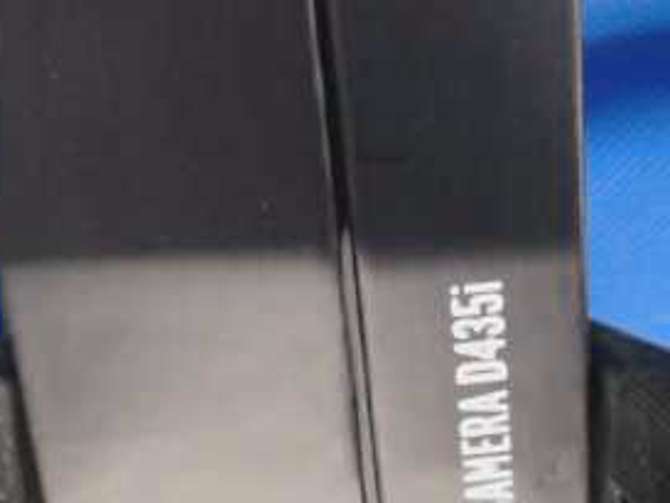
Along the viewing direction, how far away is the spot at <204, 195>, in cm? 13.5
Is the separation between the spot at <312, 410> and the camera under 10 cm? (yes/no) no
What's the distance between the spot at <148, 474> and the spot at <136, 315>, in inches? 0.6
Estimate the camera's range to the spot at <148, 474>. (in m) 0.144
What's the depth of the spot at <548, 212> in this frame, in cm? 13.7
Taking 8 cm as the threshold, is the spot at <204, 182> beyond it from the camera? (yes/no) yes
